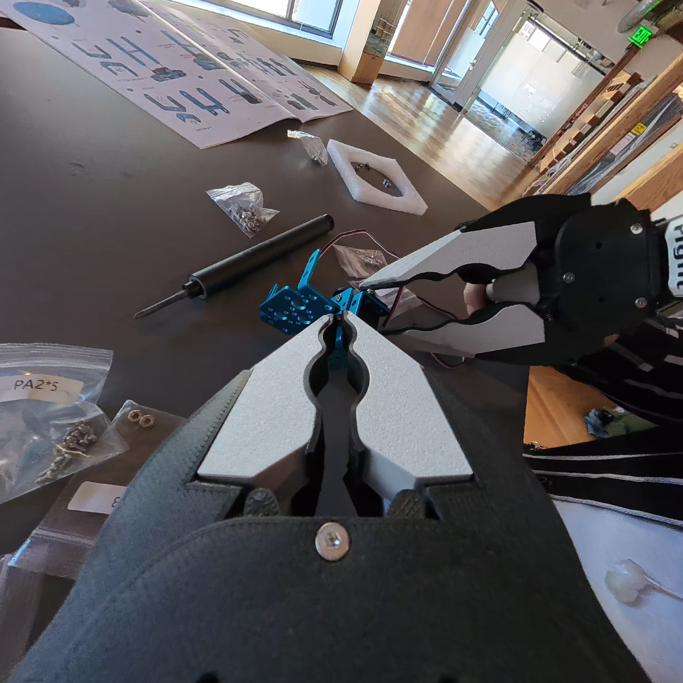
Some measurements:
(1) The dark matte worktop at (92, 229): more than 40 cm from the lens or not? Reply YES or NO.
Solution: NO.
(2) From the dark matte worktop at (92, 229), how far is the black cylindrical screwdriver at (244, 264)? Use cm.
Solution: 9
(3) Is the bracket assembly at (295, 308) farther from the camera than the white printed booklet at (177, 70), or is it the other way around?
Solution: white printed booklet
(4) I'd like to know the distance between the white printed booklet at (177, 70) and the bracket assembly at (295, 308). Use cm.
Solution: 38
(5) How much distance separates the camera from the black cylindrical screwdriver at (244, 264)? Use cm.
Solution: 20
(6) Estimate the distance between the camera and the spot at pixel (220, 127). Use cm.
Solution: 31
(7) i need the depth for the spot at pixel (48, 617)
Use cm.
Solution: 9
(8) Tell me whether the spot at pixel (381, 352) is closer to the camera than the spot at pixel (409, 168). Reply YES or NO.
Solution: YES.
